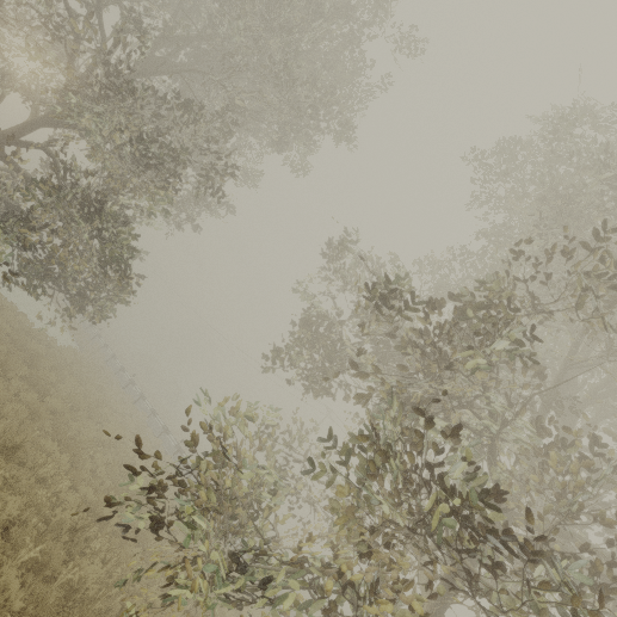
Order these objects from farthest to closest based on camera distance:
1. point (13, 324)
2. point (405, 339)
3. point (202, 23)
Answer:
point (202, 23)
point (13, 324)
point (405, 339)

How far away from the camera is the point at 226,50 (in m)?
12.8

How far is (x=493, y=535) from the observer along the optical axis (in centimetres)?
380

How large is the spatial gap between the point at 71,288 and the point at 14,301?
41.8 ft

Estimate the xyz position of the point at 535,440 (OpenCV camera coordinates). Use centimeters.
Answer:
(361, 210, 645)

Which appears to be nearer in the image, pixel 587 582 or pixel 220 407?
pixel 587 582

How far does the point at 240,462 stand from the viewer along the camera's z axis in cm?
568

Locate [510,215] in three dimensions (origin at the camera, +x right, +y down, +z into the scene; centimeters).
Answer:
(618, -290, 1199)

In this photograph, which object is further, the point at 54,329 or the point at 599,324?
the point at 54,329

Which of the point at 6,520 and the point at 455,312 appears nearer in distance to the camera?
the point at 455,312

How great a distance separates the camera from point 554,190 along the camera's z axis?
32.0 ft

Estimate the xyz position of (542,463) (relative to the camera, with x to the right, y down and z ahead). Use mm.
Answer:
(3714, 2457, 6463)

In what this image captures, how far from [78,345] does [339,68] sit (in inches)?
1025

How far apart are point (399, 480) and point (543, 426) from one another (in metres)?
3.14

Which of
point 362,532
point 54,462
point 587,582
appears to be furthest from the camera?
point 54,462

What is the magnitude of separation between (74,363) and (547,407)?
19.3 metres

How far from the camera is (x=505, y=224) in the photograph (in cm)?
1181

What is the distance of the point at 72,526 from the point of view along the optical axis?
23.5 ft

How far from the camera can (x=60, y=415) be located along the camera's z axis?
11650mm

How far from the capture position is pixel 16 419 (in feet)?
29.6

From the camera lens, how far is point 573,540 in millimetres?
8736
